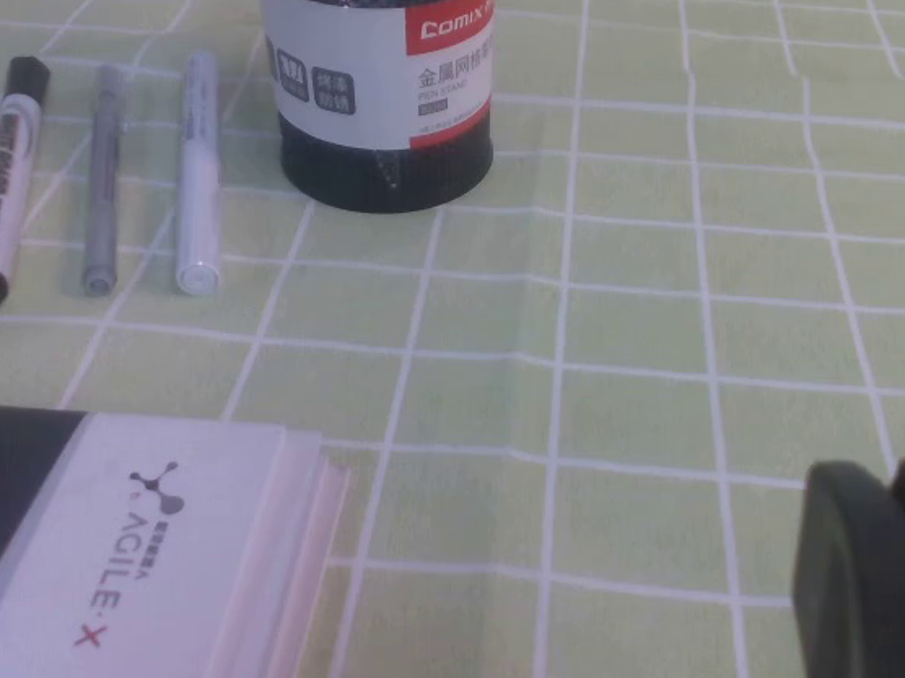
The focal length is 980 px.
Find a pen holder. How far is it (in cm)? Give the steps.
Location: (380, 88)
Edge pixels: (274, 85), (492, 85)
Span in pixels = 492 - 274 = 218 px
Actual span ≈ 7.7 cm
Depth = focal length · actual span / span in pixels = 980 · 7.7 / 218 = 34.6 cm
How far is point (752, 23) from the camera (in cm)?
48.0
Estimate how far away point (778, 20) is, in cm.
48.3
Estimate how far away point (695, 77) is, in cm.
43.7
